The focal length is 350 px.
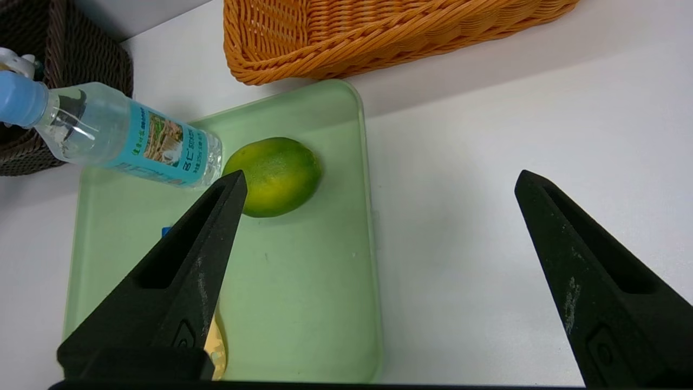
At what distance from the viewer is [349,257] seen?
0.977 ft

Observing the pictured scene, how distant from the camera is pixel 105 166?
0.278 metres

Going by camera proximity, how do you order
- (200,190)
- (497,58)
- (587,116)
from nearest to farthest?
(587,116)
(497,58)
(200,190)

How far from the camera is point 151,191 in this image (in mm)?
408

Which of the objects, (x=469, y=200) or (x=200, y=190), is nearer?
(x=469, y=200)

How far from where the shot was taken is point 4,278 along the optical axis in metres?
0.478

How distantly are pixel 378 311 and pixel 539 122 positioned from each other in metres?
0.192

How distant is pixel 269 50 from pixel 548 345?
12.23 inches

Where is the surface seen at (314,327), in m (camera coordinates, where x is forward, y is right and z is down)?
(0.295, -0.029, 0.107)

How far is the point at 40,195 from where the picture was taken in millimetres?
498

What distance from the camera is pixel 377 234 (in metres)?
0.295

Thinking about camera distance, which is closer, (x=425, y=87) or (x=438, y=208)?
(x=438, y=208)

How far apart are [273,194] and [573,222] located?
0.219 meters

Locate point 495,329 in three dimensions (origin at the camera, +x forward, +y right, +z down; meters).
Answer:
(0.246, 0.102, 0.091)

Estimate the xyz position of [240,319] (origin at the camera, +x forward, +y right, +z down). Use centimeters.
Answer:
(32.2, -10.0, 11.0)

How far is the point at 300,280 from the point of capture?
1.015 feet

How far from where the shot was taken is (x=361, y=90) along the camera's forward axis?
33.6 centimetres

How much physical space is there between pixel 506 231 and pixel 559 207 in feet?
0.548

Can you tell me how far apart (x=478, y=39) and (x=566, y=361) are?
0.803 ft

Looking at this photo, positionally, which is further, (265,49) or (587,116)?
(265,49)

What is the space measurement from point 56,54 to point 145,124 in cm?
16.6

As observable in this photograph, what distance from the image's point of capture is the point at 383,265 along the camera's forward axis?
11.27 inches

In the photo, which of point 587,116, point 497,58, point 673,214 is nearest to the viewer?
point 673,214
